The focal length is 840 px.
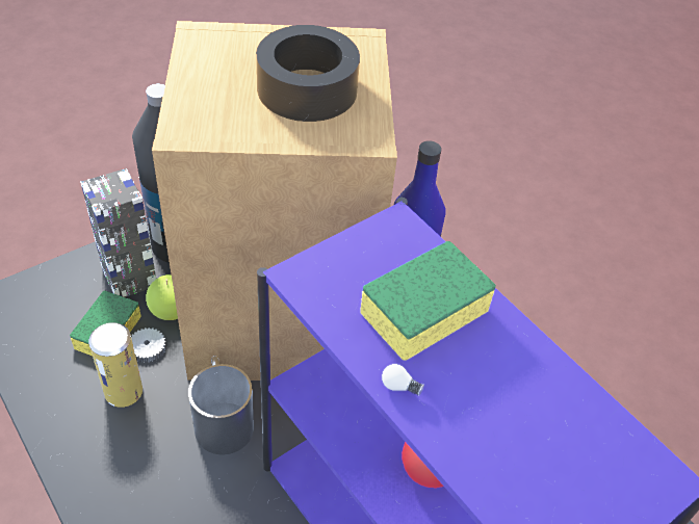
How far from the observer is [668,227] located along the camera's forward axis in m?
2.69

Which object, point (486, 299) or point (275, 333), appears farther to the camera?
point (275, 333)

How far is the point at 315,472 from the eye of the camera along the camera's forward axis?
3.651 feet

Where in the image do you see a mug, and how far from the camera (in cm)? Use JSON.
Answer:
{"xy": [222, 399], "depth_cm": 117.2}

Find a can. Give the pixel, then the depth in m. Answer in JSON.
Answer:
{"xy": [115, 364], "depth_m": 1.087}

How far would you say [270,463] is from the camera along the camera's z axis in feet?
3.63

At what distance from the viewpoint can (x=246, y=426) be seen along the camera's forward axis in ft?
3.64

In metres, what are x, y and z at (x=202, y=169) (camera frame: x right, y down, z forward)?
(-0.158, -0.099, 0.898)

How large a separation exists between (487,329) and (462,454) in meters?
0.14

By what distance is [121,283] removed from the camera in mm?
1269

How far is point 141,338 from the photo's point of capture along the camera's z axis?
123.2cm

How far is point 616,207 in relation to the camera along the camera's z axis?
8.981ft

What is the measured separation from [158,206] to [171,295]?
13.7 cm

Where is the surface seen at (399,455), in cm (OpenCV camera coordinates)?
(5.5, 21.3, 91.6)

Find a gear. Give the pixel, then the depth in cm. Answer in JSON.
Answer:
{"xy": [148, 344], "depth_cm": 122.6}

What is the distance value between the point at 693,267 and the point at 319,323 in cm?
210.7

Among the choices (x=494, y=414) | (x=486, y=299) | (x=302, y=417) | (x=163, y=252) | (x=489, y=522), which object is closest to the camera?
(x=489, y=522)

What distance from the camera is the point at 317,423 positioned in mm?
936

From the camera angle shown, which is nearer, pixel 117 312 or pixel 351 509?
pixel 351 509

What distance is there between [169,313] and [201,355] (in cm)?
11.1

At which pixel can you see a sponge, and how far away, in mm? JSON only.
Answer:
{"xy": [102, 314], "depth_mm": 1229}
